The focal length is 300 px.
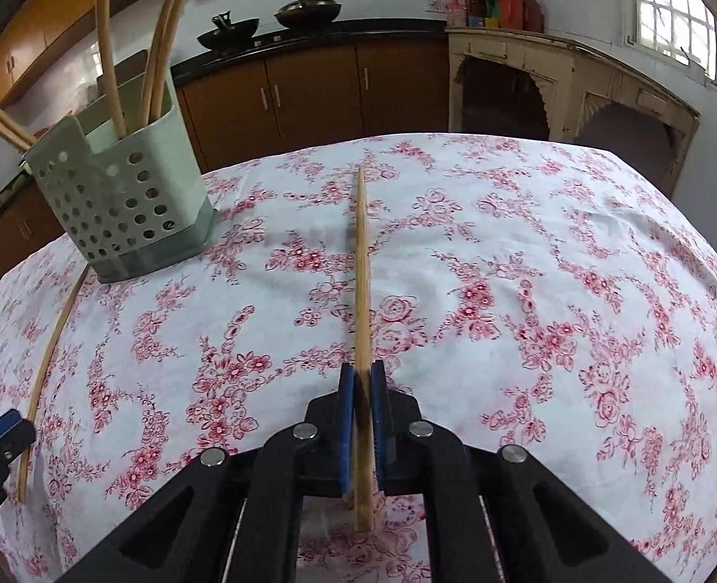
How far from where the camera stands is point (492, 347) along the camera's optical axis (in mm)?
135

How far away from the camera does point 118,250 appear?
178mm

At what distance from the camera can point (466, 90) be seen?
1.052m

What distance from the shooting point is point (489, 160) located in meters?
0.273

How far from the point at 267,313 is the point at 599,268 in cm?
22.3

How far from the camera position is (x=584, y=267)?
16.4 cm

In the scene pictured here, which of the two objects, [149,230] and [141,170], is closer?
[141,170]

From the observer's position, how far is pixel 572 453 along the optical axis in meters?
0.093

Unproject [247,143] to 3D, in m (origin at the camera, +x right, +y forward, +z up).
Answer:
(-0.507, 1.189, 0.678)

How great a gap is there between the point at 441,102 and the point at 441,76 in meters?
0.140

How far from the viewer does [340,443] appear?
7.0 cm

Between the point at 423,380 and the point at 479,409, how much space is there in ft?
0.095

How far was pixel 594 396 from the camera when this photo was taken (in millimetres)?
108

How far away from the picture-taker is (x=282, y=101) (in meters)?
1.077

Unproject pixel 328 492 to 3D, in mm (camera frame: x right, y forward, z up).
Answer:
(-7, 60, -48)

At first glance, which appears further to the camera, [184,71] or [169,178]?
[184,71]

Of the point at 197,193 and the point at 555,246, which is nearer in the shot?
the point at 555,246

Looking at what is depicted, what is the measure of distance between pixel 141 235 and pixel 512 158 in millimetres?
361

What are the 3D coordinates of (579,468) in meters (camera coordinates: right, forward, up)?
(0.097, 0.087, -0.077)

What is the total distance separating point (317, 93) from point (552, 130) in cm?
95.0

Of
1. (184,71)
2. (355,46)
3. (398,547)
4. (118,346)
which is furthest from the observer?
(184,71)

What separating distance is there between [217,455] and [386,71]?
139.9 cm

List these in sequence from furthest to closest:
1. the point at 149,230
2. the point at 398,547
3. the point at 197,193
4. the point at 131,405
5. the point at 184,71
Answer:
the point at 184,71, the point at 197,193, the point at 149,230, the point at 131,405, the point at 398,547
